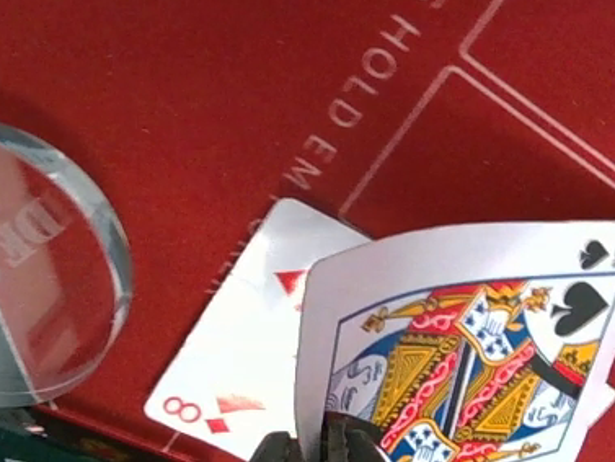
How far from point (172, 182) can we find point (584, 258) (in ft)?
0.261

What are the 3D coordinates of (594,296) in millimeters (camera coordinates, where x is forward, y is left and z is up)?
(122, -55, -13)

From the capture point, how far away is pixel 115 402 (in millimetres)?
144

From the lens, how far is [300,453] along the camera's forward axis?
0.085 metres

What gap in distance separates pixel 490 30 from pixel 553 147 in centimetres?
2.4

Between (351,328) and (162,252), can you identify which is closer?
(351,328)

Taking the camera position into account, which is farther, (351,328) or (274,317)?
(274,317)

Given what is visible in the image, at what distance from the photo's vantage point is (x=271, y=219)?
4.90 inches

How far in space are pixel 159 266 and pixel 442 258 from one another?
57 mm

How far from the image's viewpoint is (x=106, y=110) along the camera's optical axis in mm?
118

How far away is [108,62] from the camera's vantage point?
11.5 cm

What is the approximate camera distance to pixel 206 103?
0.117 meters

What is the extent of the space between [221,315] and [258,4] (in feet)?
0.203

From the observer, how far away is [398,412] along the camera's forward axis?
0.118 m

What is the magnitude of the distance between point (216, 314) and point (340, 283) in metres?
0.037

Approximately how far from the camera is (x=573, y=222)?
118 millimetres

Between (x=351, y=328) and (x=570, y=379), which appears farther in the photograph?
(x=570, y=379)

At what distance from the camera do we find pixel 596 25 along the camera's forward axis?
10.7 centimetres

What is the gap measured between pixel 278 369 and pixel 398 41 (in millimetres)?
72

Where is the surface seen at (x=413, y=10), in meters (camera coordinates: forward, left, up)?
(0.108, -0.018, 0.037)

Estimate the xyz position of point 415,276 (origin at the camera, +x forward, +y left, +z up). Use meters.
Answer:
(0.112, -0.019, -0.008)
